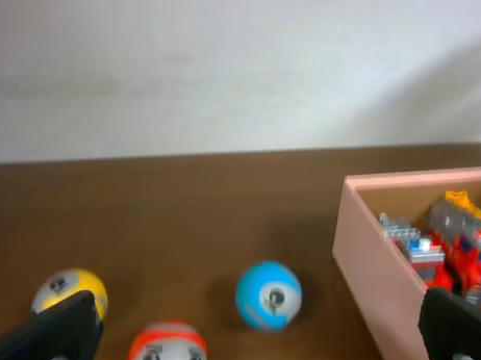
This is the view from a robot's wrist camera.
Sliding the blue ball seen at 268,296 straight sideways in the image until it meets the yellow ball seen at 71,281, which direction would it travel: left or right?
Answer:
left
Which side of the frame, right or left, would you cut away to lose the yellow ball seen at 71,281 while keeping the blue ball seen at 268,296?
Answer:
left
